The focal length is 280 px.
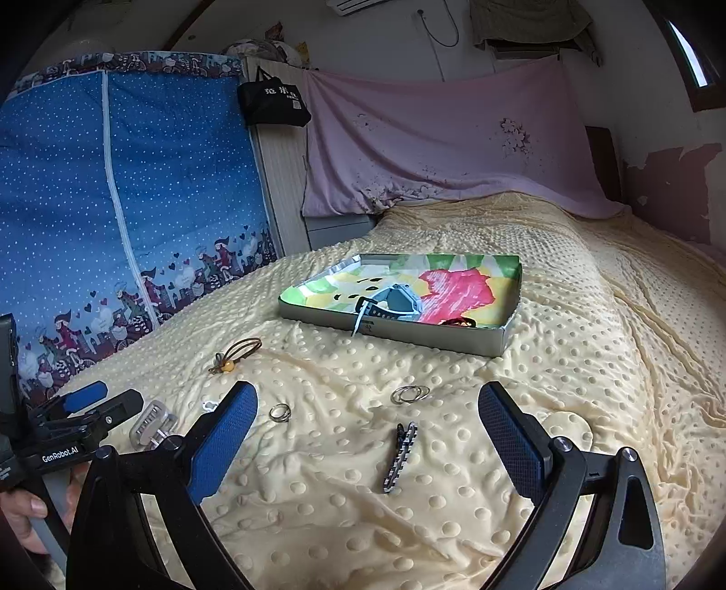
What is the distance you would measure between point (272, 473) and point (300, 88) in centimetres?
204.1

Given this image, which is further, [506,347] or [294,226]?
[294,226]

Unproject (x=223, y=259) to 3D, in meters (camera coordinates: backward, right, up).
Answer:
(-1.064, -0.599, 0.199)

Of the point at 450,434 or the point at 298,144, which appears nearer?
the point at 450,434

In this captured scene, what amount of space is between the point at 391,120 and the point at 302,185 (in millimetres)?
692

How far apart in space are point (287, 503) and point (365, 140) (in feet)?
5.667

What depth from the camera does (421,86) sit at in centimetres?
131.4

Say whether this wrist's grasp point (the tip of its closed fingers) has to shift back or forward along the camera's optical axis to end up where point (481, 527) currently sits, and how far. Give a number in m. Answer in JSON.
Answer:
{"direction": "back", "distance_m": 0.019}

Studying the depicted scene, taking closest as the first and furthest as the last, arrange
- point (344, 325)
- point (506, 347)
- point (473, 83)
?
point (506, 347) → point (344, 325) → point (473, 83)

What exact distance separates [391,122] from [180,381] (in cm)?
173.4

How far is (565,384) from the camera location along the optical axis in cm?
20.1

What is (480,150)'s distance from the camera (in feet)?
4.257

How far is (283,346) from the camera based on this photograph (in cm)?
34.3

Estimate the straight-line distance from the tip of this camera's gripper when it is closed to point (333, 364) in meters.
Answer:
0.176

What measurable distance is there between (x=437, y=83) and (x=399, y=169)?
0.685 m

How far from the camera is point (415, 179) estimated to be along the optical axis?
1.332m

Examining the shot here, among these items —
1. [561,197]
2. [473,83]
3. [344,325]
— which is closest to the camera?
[344,325]

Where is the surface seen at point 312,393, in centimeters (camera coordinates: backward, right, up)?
(-26.1, -5.0, -8.5)

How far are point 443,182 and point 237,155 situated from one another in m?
1.011

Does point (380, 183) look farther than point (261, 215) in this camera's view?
Yes

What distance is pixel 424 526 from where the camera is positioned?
120mm

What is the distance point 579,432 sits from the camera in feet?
0.493

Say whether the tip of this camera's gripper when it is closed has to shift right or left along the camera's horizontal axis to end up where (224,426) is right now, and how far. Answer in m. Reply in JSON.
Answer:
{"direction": "left", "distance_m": 0.048}

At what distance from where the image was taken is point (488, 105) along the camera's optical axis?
119.0 cm

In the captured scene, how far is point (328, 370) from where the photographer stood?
28.4 centimetres

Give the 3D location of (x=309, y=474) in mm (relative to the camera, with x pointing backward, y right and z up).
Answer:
(-166, -38, -117)

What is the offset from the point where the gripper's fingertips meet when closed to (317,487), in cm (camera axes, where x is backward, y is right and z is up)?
(-2.7, -3.2, -8.4)
